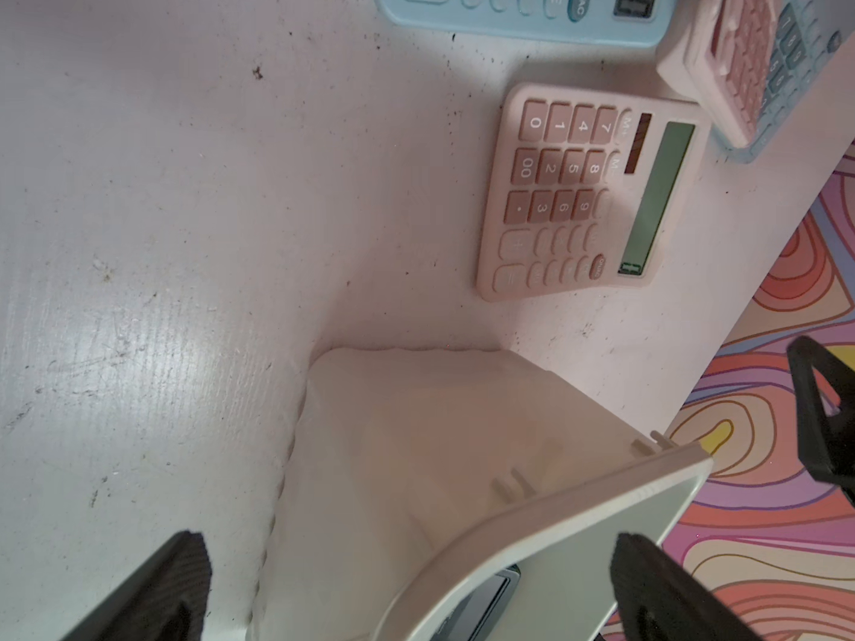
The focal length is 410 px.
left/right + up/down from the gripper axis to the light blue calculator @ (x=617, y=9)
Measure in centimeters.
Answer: right by 8.8 centimeters; up by 12.8 centimeters
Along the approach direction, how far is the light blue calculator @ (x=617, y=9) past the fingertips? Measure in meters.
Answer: 0.173 meters
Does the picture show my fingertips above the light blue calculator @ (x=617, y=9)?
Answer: no
